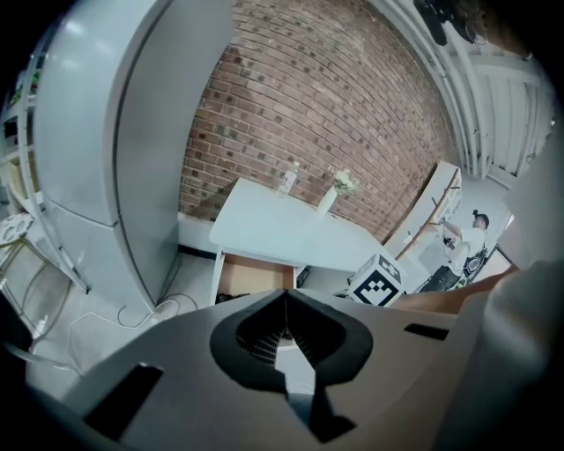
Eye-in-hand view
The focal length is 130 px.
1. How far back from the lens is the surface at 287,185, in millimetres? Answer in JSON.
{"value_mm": 728}
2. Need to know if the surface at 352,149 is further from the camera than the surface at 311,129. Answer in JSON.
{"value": true}
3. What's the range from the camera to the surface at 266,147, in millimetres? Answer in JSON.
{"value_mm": 698}
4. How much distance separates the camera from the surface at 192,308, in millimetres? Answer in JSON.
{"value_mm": 658}
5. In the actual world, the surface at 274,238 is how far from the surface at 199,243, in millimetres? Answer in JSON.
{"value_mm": 793}
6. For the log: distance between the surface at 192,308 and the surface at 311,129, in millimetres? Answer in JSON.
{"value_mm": 1313}
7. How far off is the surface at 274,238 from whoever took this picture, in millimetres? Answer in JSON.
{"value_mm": 421}
